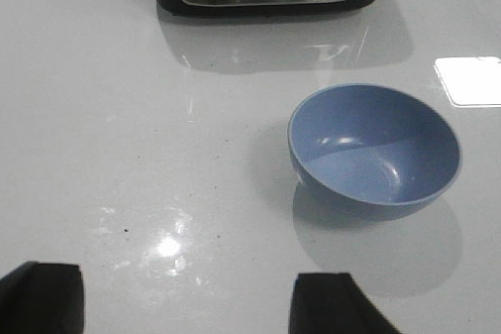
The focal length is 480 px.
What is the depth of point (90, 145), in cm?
46.9
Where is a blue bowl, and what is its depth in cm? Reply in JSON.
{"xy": [375, 154], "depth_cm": 44.6}
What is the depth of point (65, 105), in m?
0.51
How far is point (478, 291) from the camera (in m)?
0.37
